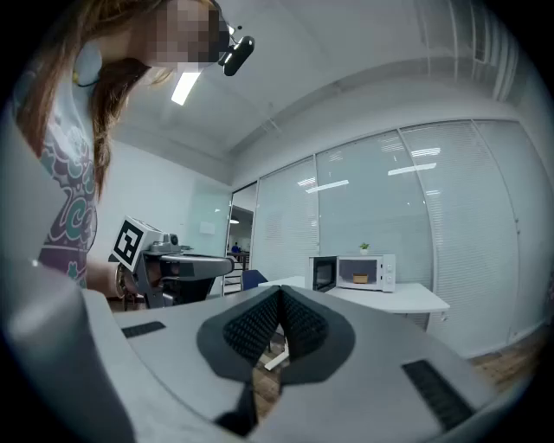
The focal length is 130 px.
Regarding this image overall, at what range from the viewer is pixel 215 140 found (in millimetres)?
2648

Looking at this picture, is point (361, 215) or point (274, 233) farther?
point (274, 233)

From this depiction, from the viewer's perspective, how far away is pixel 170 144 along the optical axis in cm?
196.1

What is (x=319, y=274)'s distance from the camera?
29.15 inches

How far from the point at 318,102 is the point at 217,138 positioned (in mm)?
2263

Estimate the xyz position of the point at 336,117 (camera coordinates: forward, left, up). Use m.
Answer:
(1.504, -0.828, 1.507)

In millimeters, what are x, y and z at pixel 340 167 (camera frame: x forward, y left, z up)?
(1375, -716, 629)

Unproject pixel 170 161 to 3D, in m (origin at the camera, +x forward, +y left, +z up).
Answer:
(1.954, 2.060, 1.153)

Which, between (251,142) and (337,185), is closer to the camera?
(337,185)

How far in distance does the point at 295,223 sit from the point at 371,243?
875mm

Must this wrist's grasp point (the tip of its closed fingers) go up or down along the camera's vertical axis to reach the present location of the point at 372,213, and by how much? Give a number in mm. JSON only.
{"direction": "up", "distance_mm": 131}

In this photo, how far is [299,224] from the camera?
1568 mm

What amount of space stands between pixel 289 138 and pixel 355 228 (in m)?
1.807

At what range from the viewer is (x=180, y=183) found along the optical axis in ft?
6.769

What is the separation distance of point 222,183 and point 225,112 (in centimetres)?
150.3

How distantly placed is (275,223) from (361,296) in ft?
4.469

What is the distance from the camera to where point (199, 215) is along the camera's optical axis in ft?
7.427

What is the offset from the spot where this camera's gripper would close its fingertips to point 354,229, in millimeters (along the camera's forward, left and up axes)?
(1057, -738, -26)

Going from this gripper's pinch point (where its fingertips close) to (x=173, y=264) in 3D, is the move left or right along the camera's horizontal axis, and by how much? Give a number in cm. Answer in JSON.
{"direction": "left", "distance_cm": 13.4}

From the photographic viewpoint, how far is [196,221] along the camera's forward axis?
2.201 metres

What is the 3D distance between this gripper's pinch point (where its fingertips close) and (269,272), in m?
1.731

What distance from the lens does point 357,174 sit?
4.049ft

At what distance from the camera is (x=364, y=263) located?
993mm

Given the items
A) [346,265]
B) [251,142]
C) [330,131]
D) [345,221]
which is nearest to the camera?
[346,265]

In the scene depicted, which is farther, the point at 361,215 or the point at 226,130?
the point at 226,130

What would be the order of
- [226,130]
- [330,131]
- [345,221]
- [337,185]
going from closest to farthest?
1. [345,221]
2. [337,185]
3. [330,131]
4. [226,130]

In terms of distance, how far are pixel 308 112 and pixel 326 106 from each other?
0.340m
